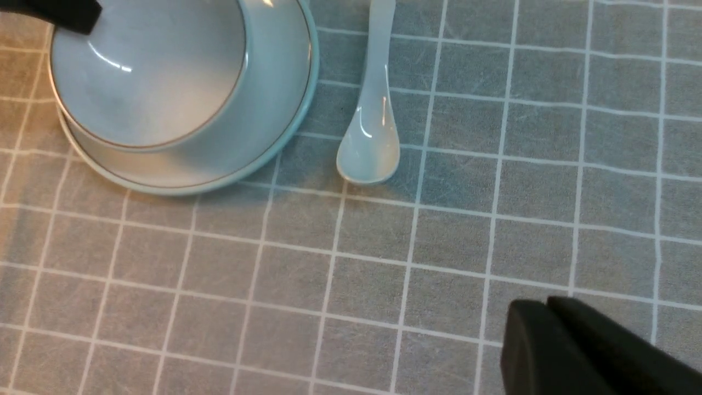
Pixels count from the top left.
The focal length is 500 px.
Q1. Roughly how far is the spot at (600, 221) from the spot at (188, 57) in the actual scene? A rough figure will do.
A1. 11 inches

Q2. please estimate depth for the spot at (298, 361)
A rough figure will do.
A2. 12 inches

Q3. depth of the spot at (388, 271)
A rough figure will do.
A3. 12 inches

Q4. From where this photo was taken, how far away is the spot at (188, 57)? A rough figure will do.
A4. 12 inches

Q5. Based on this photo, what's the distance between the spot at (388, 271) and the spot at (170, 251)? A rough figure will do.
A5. 6 inches

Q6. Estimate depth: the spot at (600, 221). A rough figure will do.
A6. 12 inches

